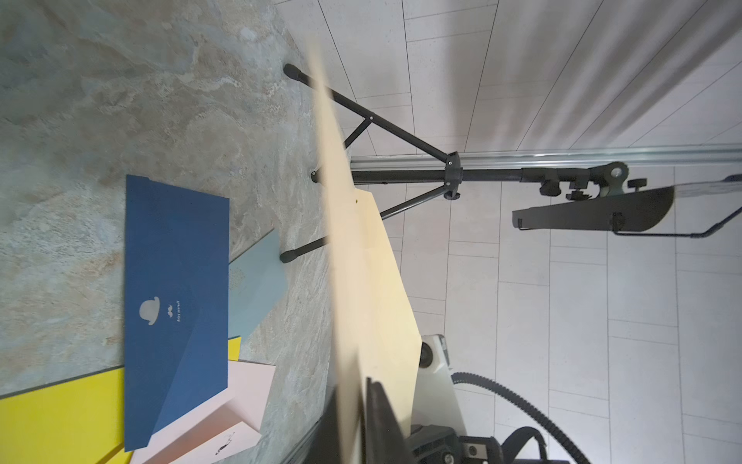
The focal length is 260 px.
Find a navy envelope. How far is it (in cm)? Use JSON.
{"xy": [176, 253], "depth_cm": 26.1}
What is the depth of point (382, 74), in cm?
49.5
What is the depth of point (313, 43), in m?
0.447
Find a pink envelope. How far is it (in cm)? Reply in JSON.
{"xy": [235, 406], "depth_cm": 35.9}
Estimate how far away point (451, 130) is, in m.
0.633
